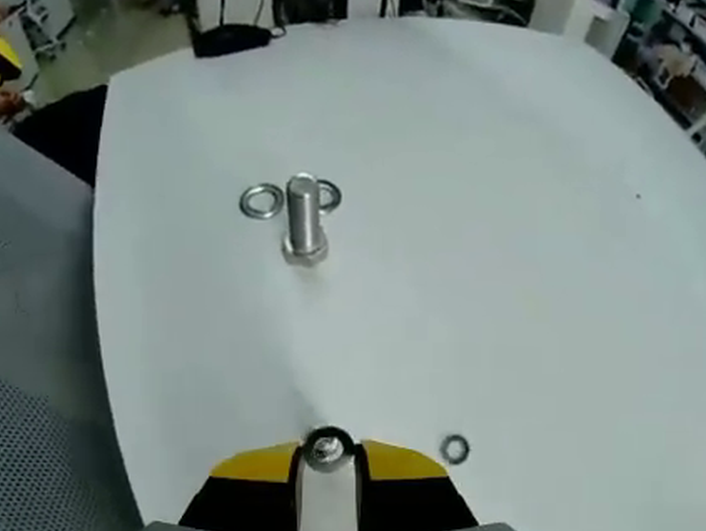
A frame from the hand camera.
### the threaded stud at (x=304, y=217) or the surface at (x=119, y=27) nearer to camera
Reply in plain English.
Weighing the threaded stud at (x=304, y=217) against the surface at (x=119, y=27) for camera distance, the nearer is the threaded stud at (x=304, y=217).

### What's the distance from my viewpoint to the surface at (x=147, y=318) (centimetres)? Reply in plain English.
The z-distance from the camera to the surface at (x=147, y=318) is 21.3 cm.

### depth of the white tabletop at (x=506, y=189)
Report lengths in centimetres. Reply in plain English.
The white tabletop at (x=506, y=189) lies at roughly 31.1 cm from the camera.

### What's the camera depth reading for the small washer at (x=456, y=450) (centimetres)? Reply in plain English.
Judging by eye, the small washer at (x=456, y=450) is 19.0 cm from the camera.

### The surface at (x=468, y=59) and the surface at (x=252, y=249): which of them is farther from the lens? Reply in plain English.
Of the pair the surface at (x=468, y=59) and the surface at (x=252, y=249), the one farther out is the surface at (x=468, y=59).

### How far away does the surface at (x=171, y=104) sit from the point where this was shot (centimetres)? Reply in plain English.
Relative to the camera, the surface at (x=171, y=104) sits at a depth of 34.6 cm.

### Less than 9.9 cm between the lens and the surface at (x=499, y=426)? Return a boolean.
False

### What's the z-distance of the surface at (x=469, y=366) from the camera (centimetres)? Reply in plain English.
In this image, the depth of the surface at (x=469, y=366) is roughly 22.0 cm.

